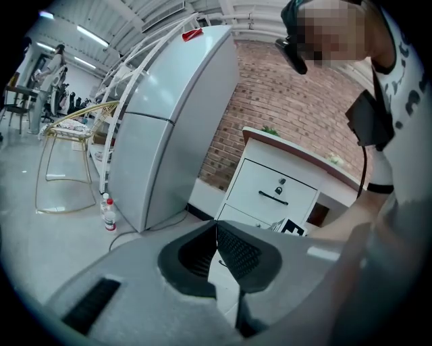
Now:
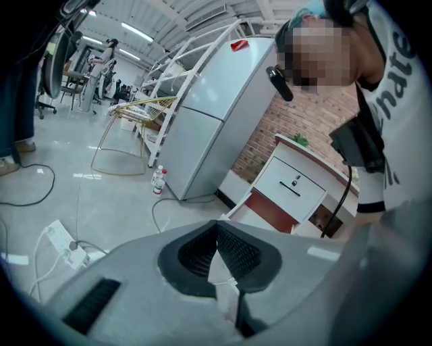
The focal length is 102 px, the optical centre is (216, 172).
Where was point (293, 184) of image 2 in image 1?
[278, 191]
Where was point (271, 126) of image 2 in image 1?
[235, 122]
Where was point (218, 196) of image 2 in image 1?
[189, 211]
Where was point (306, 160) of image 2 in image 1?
[288, 156]
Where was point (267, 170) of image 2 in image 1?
[241, 175]
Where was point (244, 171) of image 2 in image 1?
[213, 178]
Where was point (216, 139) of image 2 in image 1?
[167, 147]
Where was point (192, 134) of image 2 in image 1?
[137, 145]
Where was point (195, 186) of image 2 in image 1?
[156, 210]
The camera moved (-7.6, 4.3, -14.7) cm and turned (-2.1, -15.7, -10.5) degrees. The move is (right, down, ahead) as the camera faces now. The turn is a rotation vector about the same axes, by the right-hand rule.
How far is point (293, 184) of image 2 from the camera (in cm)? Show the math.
Match in image 1: (278, 191)
Lens distortion: too large to triangulate
Depth ≈ 39.0 cm
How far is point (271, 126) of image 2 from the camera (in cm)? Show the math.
Match in image 1: (235, 122)
Lens distortion: too large to triangulate
Depth ≈ 94.4 cm
